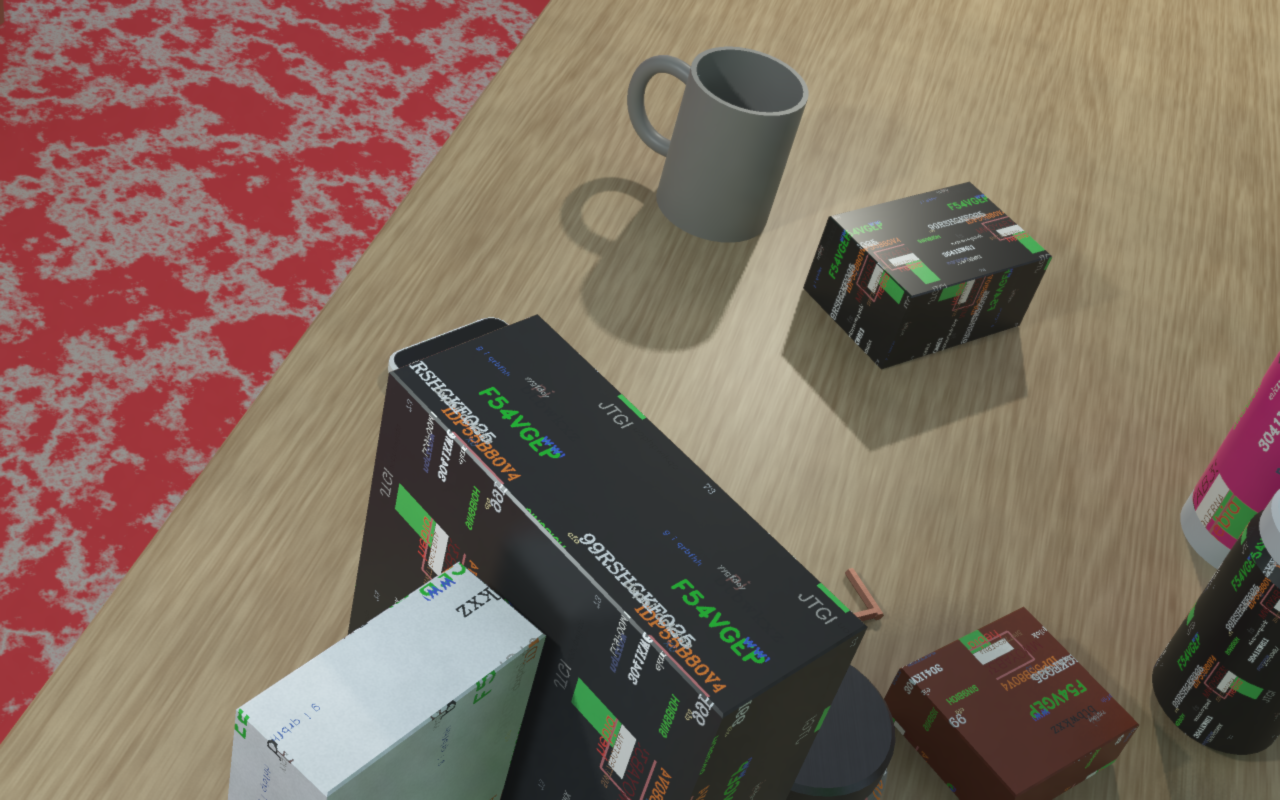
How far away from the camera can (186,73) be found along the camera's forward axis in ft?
7.268

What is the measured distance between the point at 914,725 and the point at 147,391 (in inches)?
48.92

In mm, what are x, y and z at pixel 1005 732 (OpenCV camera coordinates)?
(152, 138, 712)

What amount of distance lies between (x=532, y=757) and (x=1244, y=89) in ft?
2.972

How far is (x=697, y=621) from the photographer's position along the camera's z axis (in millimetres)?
489

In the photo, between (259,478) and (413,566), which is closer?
(413,566)

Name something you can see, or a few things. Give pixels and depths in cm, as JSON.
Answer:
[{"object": "mug", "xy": [722, 138], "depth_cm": 92.5}]

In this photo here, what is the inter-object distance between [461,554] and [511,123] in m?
0.516

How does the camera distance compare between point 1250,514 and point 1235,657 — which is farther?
point 1250,514

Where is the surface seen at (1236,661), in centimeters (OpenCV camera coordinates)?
(25.5, 11.2, 73.1)

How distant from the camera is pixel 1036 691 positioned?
73.3 cm

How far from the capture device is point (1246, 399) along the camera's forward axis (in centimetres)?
96.9

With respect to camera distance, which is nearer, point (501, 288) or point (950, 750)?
point (950, 750)

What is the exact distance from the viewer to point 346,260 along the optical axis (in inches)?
79.20

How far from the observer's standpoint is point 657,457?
21.04 inches

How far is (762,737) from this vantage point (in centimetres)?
50.2

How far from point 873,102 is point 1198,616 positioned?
0.478m

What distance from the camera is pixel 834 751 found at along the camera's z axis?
23.13 inches
